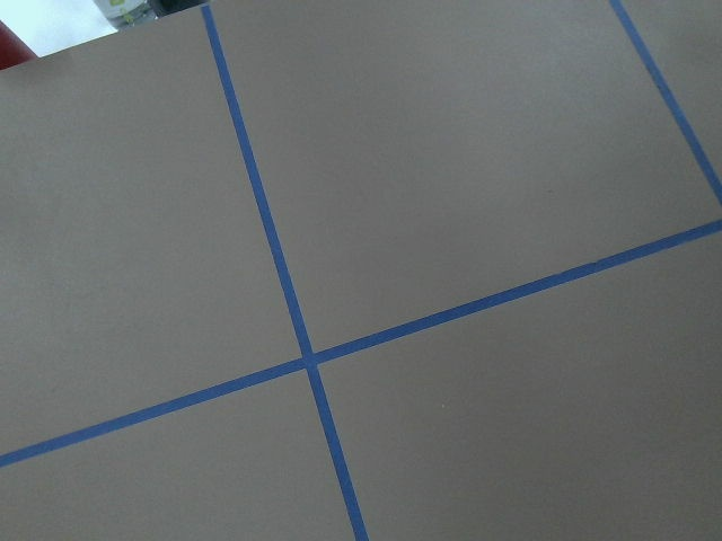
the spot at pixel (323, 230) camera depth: 0.489 m
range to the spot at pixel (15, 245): 0.505 m
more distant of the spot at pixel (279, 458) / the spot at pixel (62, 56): the spot at pixel (62, 56)
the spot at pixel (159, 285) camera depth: 0.486 m
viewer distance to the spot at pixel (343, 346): 0.462 m
